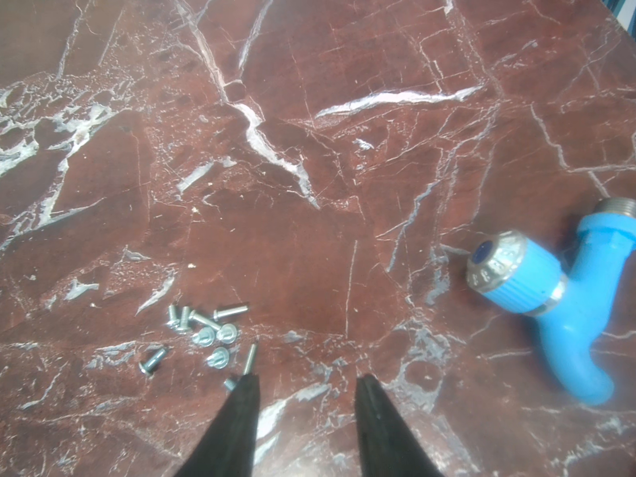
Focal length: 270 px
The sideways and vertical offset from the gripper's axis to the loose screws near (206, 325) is 68 mm left and 44 mm down.
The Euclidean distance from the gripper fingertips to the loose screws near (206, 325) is 109 mm.
